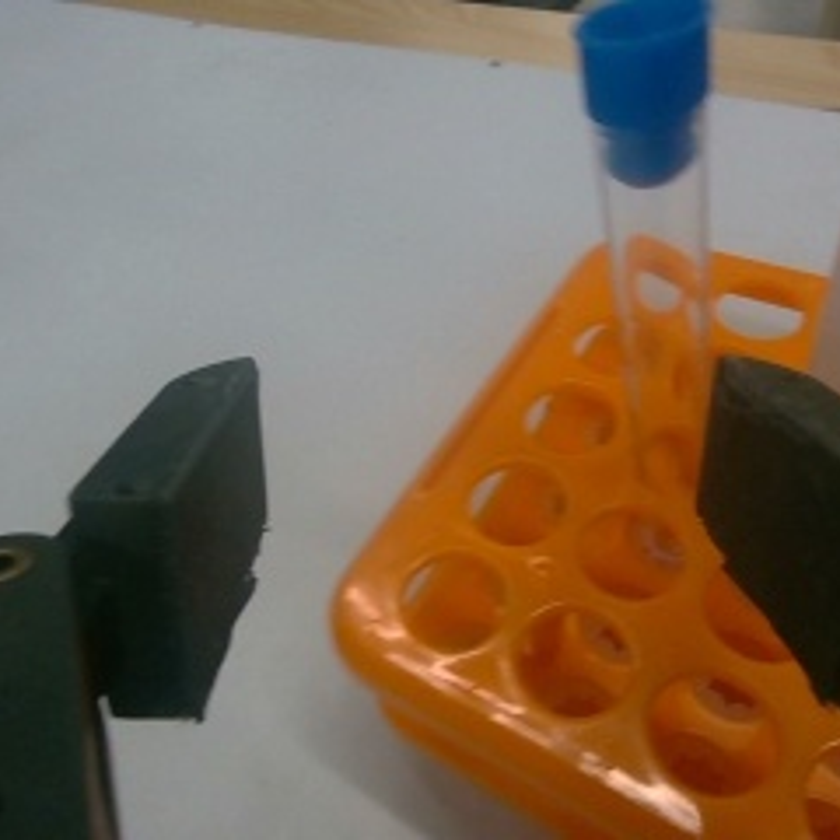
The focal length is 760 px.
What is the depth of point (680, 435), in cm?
14.4
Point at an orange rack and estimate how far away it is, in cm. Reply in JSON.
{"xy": [568, 656], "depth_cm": 12.5}
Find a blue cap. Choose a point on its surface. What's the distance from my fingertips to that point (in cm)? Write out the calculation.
Where the fingertips would meet: at (489, 478), depth ≈ 11.2 cm
Blue cap: at (670, 75), depth ≈ 8.9 cm
Forward = object depth − fingertip depth = 8.9 − 11.2 = -2.3 cm
Right of the fingertips ≈ 2.0 cm
Down from the fingertips ≈ -4.9 cm
Distance = √(forward² + right² + down²) = √((-2.3)² + 2.0² + (-4.9)²) = 5.8 cm
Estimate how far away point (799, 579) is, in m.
0.08
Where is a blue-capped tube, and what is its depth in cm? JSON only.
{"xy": [670, 187], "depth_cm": 10.1}
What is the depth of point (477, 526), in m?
0.14
